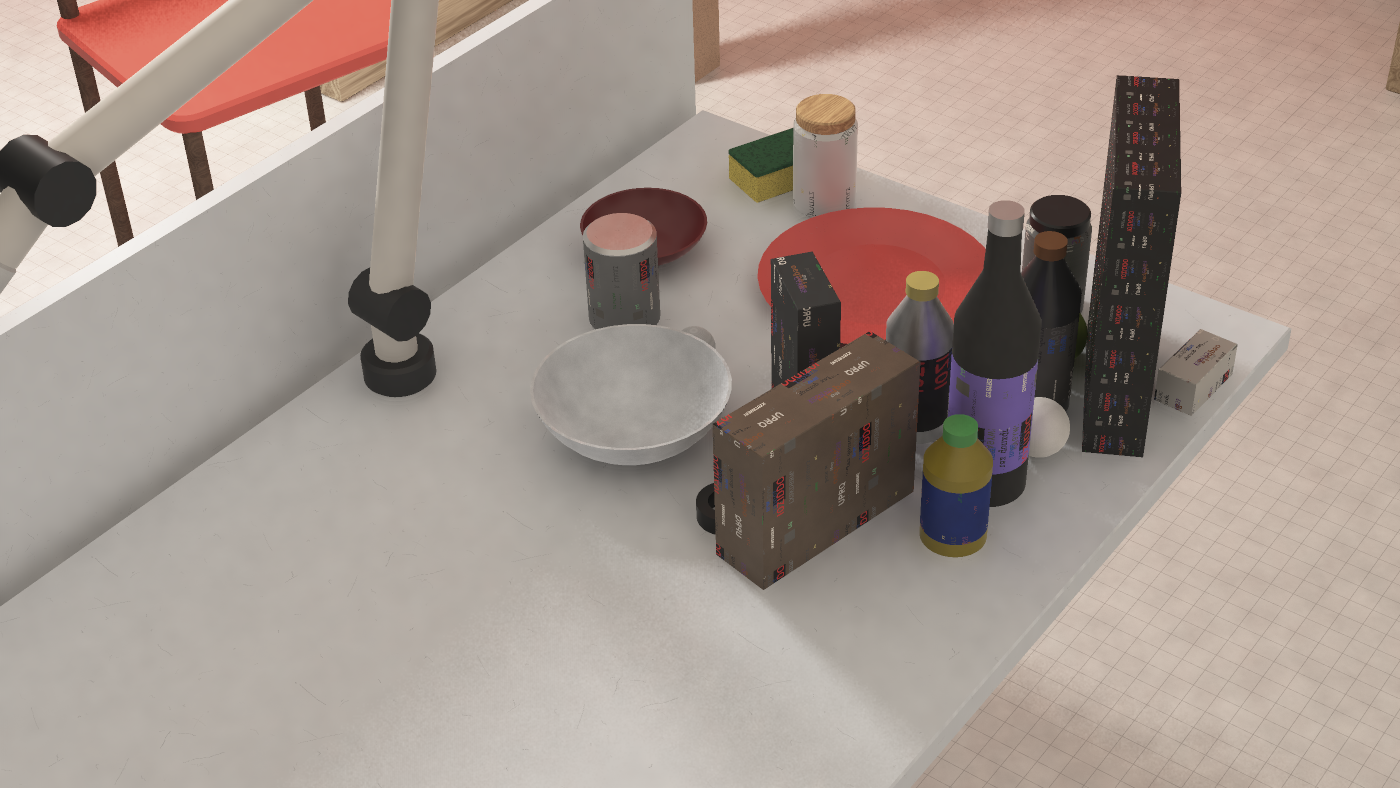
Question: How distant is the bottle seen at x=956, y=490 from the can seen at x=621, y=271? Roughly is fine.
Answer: That's roughly 0.4 meters.

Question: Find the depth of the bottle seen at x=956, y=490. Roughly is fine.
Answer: Roughly 1.8 meters from the viewpoint.

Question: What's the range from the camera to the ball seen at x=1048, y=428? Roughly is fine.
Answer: The depth is 1.9 meters.

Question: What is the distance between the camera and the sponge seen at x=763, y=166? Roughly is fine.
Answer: 2.3 meters, roughly.

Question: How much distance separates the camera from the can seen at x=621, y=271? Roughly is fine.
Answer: 2.0 meters.

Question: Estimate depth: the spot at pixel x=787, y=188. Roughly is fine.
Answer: I'd estimate 2.3 meters.

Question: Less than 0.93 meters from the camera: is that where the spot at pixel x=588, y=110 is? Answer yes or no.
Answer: no

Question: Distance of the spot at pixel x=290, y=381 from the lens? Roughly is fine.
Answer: I'd estimate 2.0 meters.

